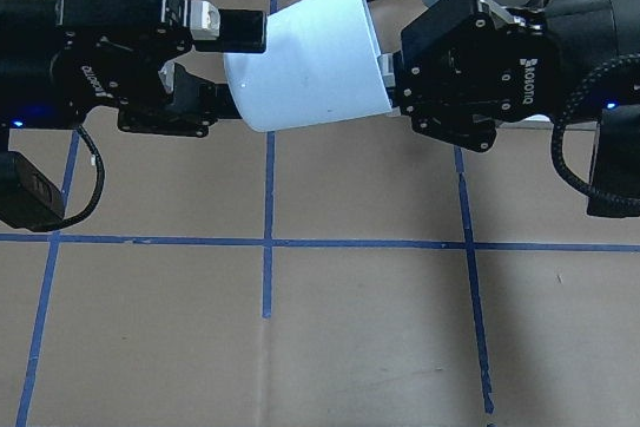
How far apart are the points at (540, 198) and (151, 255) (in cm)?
48.1
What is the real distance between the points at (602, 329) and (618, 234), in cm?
13.5
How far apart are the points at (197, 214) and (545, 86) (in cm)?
57.8
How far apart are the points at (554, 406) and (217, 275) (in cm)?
40.3
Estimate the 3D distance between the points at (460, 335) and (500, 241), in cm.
14.2
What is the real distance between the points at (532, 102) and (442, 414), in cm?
43.9
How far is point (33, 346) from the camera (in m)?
0.892
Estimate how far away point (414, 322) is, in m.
0.927
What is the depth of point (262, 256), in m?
0.957
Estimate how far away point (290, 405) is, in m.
0.867
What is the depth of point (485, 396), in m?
0.881
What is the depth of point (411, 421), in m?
0.864
